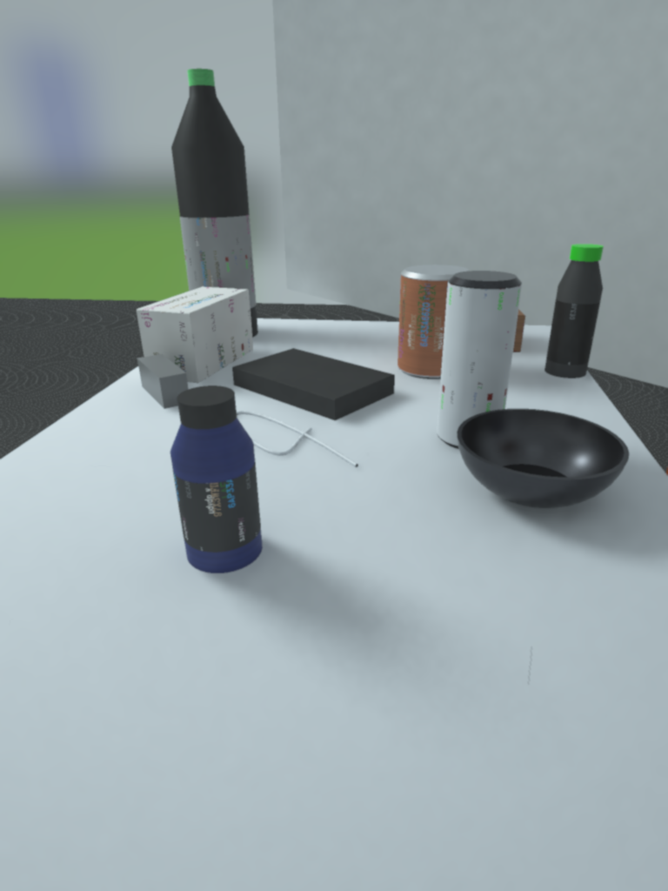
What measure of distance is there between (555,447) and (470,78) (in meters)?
3.844

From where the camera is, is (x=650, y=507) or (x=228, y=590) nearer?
(x=228, y=590)

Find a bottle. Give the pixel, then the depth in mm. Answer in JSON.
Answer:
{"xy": [213, 194], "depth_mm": 670}

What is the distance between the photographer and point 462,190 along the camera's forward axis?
3.730 meters

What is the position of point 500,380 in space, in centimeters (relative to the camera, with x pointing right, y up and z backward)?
(12.7, 4.9, -42.7)

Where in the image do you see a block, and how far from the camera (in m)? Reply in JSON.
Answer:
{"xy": [162, 379], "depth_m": 0.531}

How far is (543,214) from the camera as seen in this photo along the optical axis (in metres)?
3.331

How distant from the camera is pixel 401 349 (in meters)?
0.615

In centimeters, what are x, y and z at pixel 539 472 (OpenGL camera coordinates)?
(15.1, -2.0, -41.1)

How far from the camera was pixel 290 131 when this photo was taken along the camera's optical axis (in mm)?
4972

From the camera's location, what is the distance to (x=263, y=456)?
17.72 inches

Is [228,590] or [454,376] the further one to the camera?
[454,376]

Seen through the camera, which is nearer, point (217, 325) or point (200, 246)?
point (217, 325)

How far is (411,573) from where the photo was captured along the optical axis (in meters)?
0.317

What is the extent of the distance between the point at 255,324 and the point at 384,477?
0.429m

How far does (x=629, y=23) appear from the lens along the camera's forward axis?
271.3 cm

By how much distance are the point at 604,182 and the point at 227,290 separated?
306.9 cm

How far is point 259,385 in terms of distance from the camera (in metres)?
0.568

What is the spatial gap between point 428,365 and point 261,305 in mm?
4641
